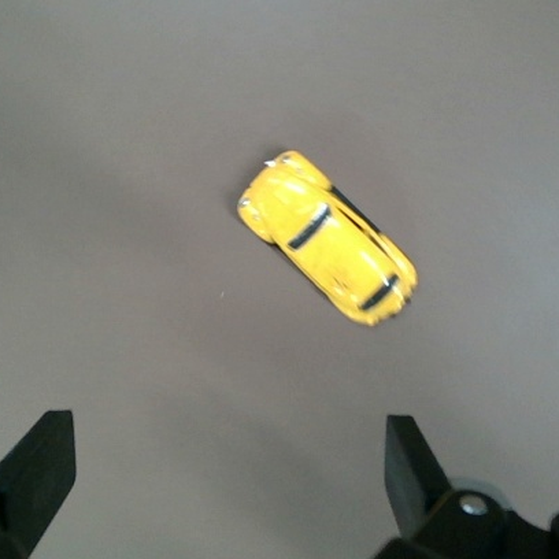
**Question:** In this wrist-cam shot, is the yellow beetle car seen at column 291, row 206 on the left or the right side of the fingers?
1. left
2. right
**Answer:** 2.

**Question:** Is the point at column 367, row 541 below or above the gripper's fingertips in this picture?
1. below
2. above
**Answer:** 1.

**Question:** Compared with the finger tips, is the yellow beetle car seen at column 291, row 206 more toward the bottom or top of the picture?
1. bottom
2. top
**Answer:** 2.

